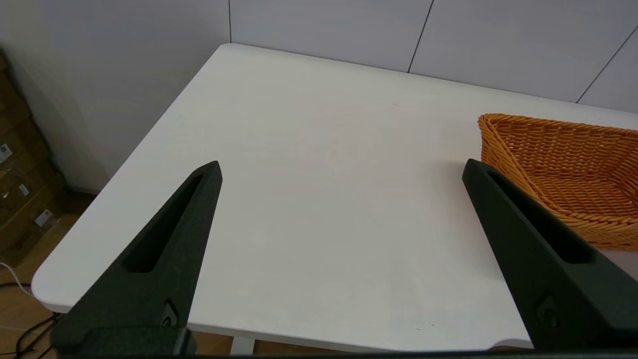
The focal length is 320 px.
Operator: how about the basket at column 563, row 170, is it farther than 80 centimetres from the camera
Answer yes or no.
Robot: no
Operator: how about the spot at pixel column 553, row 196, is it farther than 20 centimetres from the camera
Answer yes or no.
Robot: yes
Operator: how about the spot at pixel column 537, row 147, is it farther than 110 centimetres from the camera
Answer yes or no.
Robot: no
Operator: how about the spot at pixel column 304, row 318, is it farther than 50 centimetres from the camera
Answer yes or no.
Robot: no
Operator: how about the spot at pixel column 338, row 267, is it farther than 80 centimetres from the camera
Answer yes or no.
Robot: no
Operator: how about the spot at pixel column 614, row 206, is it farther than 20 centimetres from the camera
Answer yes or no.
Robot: yes
